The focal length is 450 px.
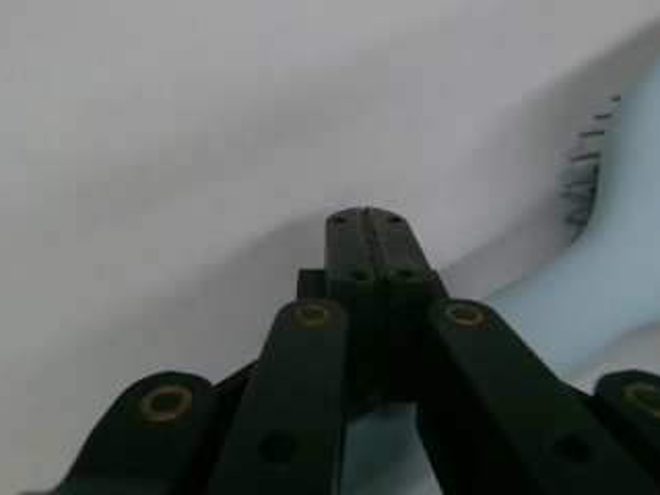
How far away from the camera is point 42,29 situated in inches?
5.07

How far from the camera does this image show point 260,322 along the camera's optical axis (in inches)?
4.58

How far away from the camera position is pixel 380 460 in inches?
3.39

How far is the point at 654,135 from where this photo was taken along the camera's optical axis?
4.08 inches

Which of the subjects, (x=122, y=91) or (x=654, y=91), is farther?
(x=122, y=91)

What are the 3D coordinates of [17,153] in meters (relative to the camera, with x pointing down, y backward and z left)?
(-0.026, -0.122, 0.086)

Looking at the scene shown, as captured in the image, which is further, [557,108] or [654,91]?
[557,108]

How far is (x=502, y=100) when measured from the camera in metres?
0.129

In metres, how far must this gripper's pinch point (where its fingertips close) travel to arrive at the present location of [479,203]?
0.036

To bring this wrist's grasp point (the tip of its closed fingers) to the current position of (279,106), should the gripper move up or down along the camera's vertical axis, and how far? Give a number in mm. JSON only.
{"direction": "up", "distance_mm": 42}

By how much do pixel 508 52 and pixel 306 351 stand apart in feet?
0.374

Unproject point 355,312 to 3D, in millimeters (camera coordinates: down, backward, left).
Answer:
(12, -81, -5)

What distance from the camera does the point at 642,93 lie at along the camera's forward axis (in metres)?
0.105

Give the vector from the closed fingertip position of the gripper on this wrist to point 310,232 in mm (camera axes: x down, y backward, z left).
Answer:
(-6, -9, 16)

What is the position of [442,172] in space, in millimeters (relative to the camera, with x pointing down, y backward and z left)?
(-21, -125, -31)

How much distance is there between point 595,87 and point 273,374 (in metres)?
0.128

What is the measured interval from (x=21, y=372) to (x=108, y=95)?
0.077 meters

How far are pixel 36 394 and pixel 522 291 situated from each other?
120 millimetres

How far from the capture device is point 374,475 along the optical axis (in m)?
0.086

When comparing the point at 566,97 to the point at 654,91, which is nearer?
the point at 654,91

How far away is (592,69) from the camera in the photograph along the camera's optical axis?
132 mm

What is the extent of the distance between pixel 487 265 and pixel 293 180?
5.8cm

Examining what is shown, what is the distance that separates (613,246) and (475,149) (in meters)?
0.044

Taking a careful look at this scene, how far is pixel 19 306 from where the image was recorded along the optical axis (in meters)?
0.115

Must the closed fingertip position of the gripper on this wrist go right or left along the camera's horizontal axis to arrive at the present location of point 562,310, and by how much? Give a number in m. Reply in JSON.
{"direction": "right", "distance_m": 0.039}
